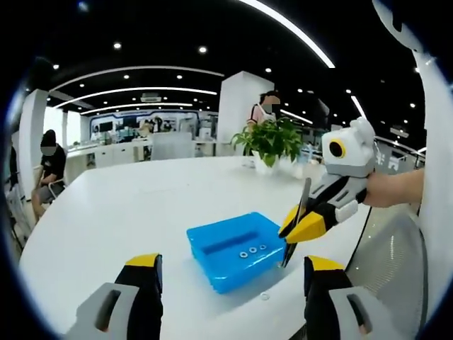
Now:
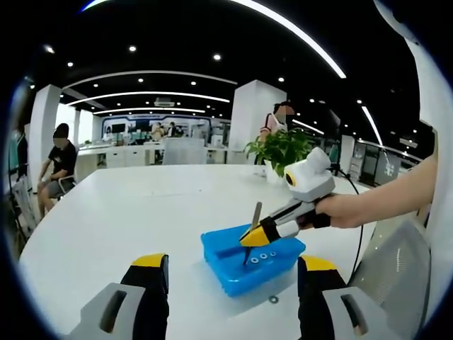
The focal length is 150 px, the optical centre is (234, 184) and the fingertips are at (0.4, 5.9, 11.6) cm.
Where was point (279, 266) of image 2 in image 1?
[270, 260]
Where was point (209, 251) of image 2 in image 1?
[195, 247]
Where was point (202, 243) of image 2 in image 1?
[189, 239]
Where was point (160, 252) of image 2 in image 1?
[153, 252]
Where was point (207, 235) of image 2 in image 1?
[193, 231]
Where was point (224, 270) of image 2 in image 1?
[211, 266]
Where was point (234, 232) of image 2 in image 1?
[221, 226]
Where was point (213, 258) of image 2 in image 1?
[200, 255]
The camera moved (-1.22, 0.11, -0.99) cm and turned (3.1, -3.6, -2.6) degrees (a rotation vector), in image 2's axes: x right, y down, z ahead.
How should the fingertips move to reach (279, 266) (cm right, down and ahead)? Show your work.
In image 1: (270, 260)
Lens distortion: too large to triangulate
Estimated depth ≈ 22.3 cm
Right of the camera ≈ 7.9 cm
Down from the camera ≈ 14.2 cm
Offset = (right, down, depth) − fingertips = (7.9, 14.2, 22.3) − (0.4, 5.9, 11.6) = (7.5, 8.3, 10.7) cm
Is that point where the fingertips would close? no
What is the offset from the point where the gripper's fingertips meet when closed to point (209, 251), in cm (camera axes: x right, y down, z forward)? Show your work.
In image 1: (195, 247)
Lens distortion: small
With the camera's turn undone = (195, 247) rotated by (-3.1, 3.6, 2.6) degrees = (201, 254)
Disparity in x = 201 − 209 = -8 px, too small to triangulate
Estimated depth ≈ 22.4 cm
Right of the camera ≈ -4.1 cm
Down from the camera ≈ 10.8 cm
Offset = (right, down, depth) − fingertips = (-4.1, 10.8, 22.4) − (0.4, 5.9, 11.6) = (-4.5, 4.9, 10.8) cm
Is that point where the fingertips would close? no
